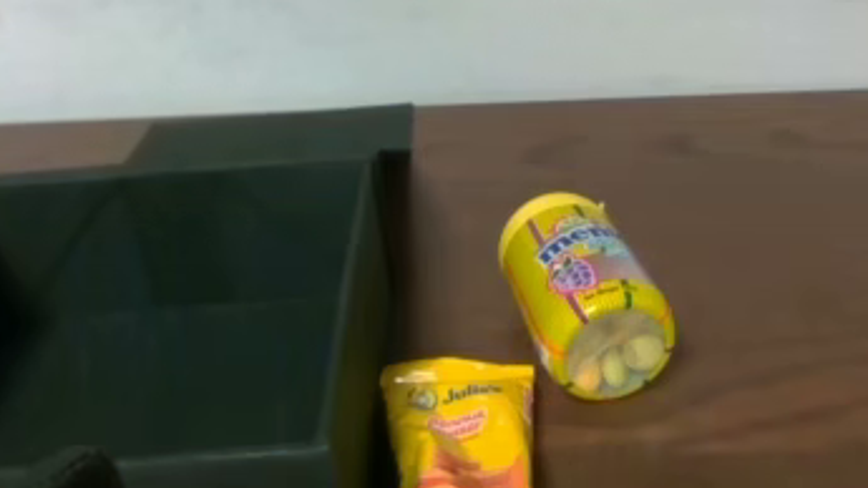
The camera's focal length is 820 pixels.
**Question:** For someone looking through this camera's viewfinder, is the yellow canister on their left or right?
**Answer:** right

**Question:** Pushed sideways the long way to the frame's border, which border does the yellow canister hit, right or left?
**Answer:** left

